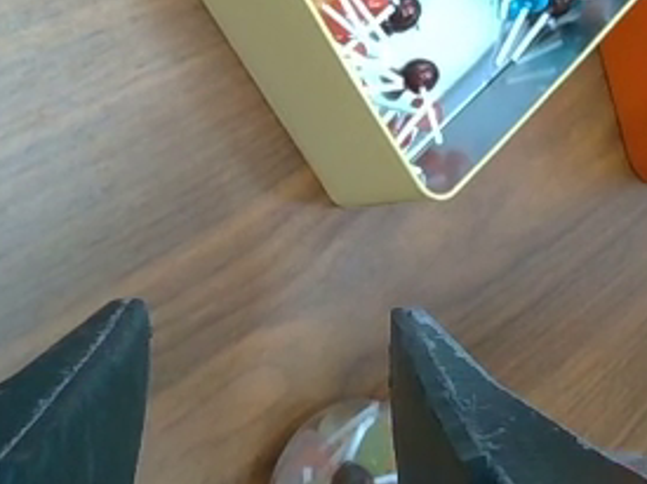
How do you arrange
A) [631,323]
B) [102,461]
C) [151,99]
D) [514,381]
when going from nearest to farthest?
1. [102,461]
2. [151,99]
3. [514,381]
4. [631,323]

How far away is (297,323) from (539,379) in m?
0.129

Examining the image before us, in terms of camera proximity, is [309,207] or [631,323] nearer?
[309,207]

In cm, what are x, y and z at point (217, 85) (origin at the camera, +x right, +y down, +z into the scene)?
(-3.7, -5.4, 31.5)

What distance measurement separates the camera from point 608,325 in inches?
17.00

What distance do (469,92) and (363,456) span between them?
0.163 meters

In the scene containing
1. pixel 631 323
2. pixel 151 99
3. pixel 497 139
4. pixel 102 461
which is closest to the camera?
pixel 102 461

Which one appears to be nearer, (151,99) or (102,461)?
(102,461)

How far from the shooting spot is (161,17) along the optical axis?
0.303 metres

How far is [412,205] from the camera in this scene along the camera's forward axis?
1.196ft

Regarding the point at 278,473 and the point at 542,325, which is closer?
the point at 278,473

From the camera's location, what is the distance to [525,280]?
400mm

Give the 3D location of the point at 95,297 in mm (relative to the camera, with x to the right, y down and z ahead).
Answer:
(-71, 17, 287)

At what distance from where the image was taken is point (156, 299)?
29.9 cm

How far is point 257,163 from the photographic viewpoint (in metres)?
0.323

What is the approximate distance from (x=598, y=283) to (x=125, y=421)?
33.8 centimetres

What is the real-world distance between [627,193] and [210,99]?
0.230 m

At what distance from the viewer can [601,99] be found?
1.434 ft

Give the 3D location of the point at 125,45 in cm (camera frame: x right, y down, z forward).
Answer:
(-6.5, -6.4, 29.5)

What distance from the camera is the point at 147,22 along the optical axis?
0.300m

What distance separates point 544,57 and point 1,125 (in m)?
0.218

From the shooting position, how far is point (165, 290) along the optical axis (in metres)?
0.301
